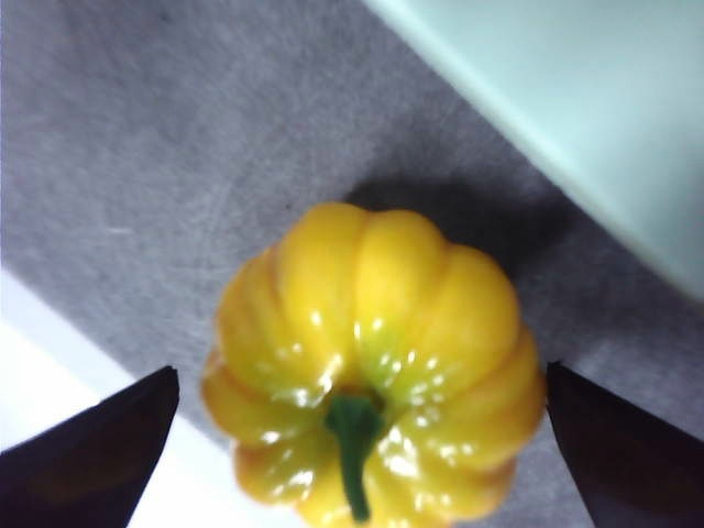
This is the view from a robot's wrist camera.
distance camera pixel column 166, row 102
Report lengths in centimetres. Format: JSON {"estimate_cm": 14.4}
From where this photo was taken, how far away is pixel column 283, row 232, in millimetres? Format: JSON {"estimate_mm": 150}
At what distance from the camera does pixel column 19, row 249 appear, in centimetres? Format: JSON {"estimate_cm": 16.9}
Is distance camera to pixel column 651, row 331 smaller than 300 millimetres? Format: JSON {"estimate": true}
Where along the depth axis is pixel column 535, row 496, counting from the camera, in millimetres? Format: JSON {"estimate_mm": 161}
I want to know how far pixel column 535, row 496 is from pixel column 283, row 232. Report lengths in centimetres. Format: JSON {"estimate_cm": 11.7}
